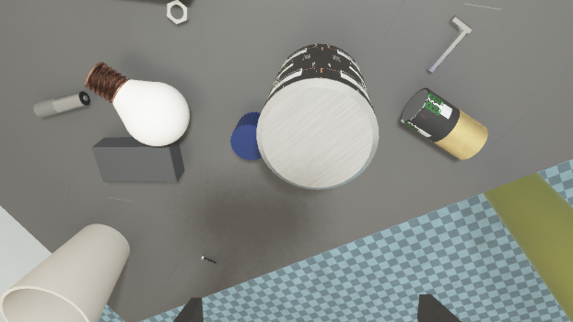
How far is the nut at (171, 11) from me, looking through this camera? approx. 29.3 cm
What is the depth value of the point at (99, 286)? approx. 35.6 cm
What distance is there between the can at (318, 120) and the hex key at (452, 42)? approx. 14.8 cm
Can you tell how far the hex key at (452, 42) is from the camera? approx. 28.5 cm
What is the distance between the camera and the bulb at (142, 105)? approx. 28.6 cm
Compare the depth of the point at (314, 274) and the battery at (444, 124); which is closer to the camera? the battery at (444, 124)
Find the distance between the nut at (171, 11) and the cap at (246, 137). approx. 11.7 cm
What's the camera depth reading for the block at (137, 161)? approx. 34.1 cm
